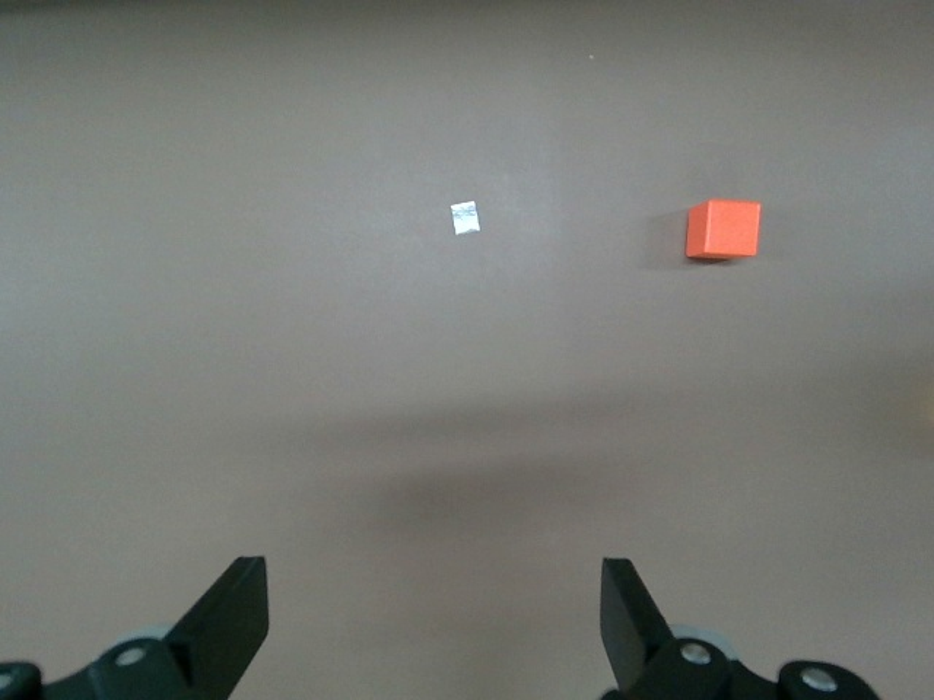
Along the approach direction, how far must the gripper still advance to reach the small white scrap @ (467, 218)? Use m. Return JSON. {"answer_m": 0.413}
